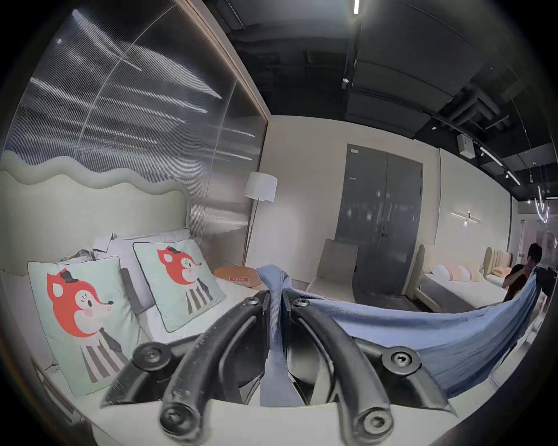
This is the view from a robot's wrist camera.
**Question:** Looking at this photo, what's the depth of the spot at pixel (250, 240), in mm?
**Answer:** 2655 millimeters, roughly.

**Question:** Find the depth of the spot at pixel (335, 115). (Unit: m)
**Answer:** It's roughly 2.330 meters from the lens.

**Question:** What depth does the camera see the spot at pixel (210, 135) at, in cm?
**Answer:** About 132.2 centimeters.

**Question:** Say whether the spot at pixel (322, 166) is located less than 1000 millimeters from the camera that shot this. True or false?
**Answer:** False.

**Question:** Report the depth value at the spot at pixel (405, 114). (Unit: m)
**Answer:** Looks like 1.576 meters.

